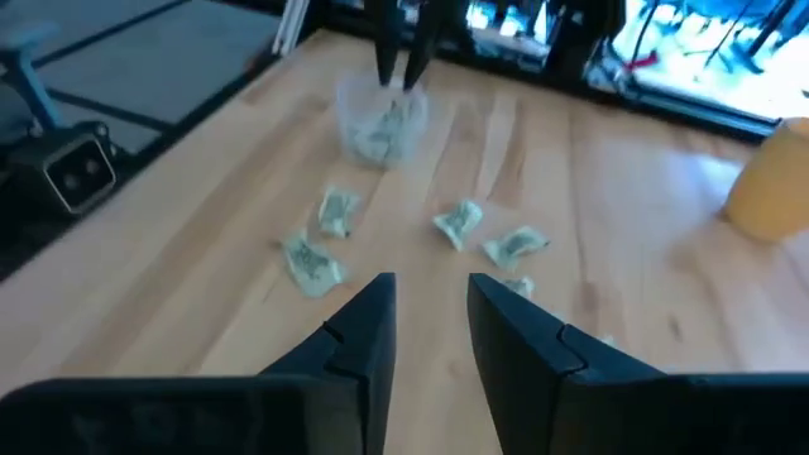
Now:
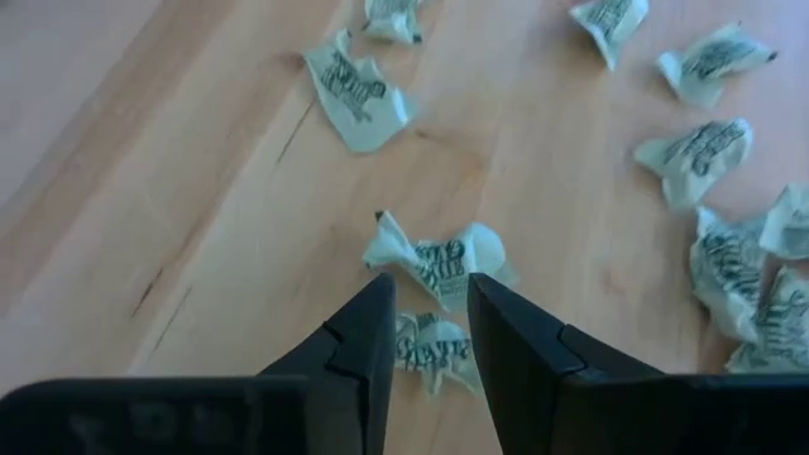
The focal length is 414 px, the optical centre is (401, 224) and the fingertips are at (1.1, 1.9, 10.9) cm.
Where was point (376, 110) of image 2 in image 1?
[322, 273]
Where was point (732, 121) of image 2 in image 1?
[519, 279]
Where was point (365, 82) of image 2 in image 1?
[316, 258]
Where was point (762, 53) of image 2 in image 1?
[540, 242]
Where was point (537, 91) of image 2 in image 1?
[415, 263]
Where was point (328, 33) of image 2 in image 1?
[295, 228]
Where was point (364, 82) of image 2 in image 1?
[316, 258]
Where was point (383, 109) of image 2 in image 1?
[326, 273]
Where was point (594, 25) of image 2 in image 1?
[449, 226]
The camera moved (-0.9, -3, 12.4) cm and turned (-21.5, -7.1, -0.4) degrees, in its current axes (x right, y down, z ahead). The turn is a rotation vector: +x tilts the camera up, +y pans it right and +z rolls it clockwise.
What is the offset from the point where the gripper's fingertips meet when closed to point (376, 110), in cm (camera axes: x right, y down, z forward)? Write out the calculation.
Match in image 1: (322, 273)
Lens distortion: small
Without the rotation = (322, 273) rotated by (21.5, 7.1, 0.4) degrees = (374, 115)
Shift in y = 115 - 110 = 5 px, too small to triangulate
Estimated depth ~ 16.2 cm
Right of the camera = (x - centre x) * depth / focal length = (376 - 401) * 16.2 / 414 = -1.0 cm
Down from the camera = (y - centre y) * depth / focal length = (110 - 224) * 16.2 / 414 = -4.5 cm
Offset = (right, down, depth) - fingertips = (-1.0, -4.5, 16.2) - (1.1, 1.9, 10.9) = (-2.1, -6.4, 5.3) cm
Between the fingers? no
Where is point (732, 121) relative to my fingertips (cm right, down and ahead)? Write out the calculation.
Match in image 1: (519, 279)
Lens distortion: small
Without the rotation = (519, 279) rotated by (21.5, 7.1, 0.4) degrees = (581, 121)
Shift in x = 581 - 732 = -151 px
Pixels from centre = 581 - 401 = 180 px
Depth = (focal length * move right - pixels from centre * move ahead) / shift = (414 * (-0.9) - 180 * 12.4) / (-151) = (-372.6 - 2232) / (-151) = -2604.6 / (-151) = 17.2 cm
Right of the camera ~ 14.0 cm
Down from the camera ~ -4.3 cm
Offset = (right, down, depth) - fingertips = (14.0, -4.3, 17.2) - (1.1, 1.9, 10.9) = (12.9, -6.2, 6.3) cm
Between the fingers? no
